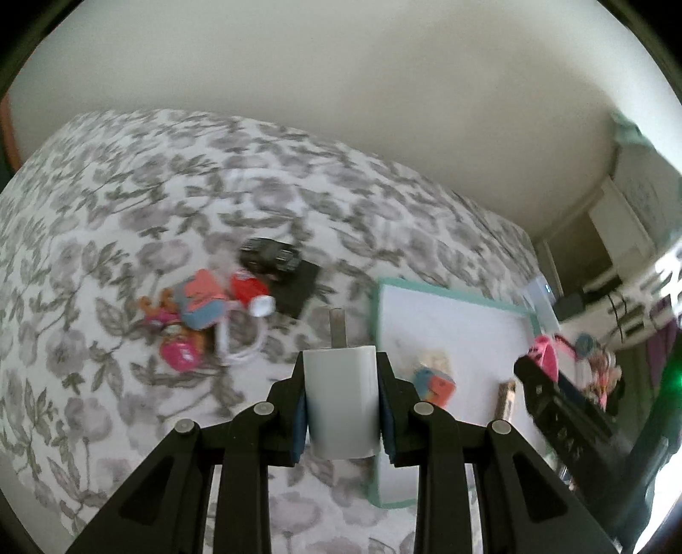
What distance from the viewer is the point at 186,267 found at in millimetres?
245

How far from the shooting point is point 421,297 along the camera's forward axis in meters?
0.302

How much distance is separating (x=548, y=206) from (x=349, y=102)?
530 millimetres

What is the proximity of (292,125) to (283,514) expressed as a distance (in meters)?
0.591

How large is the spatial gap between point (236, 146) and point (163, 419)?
392mm

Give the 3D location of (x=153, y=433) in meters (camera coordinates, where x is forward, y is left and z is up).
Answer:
(0.164, 0.166, -0.125)

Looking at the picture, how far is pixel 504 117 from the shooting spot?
34.3 cm

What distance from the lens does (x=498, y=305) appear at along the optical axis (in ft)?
1.058

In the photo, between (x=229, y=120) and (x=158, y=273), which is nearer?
(x=158, y=273)

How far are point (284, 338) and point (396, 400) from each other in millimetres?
177

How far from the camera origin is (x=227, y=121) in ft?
1.247

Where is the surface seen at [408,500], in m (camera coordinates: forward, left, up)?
(0.184, -0.065, -0.196)

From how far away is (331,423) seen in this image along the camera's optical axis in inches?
3.36

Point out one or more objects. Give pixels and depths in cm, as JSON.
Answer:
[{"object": "charger", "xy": [341, 401], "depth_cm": 8.7}, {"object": "teal-rimmed tray", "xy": [377, 323], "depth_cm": 25.2}]

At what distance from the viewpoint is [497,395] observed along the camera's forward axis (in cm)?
28.2

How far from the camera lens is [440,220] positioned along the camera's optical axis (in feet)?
1.327

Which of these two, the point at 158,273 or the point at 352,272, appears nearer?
the point at 158,273

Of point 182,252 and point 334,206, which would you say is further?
point 334,206
